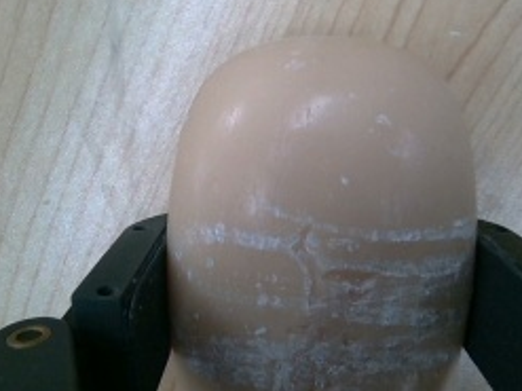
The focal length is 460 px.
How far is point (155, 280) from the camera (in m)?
0.077
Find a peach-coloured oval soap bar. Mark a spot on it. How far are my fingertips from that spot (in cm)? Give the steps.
Where the fingertips would meet: pixel (307, 249), depth ≈ 11.2 cm
Peach-coloured oval soap bar: pixel (320, 233), depth ≈ 6.7 cm
Ahead = object depth - fingertip depth = 6.7 - 11.2 = -4.5 cm
Right of the fingertips ≈ -0.2 cm
Down from the fingertips ≈ -0.3 cm
Total distance = √(ahead² + right² + down²) = √((-4.5)² + (-0.2)² + (-0.3)²) = 4.5 cm
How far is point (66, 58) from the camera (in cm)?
9.4
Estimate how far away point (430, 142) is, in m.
0.069
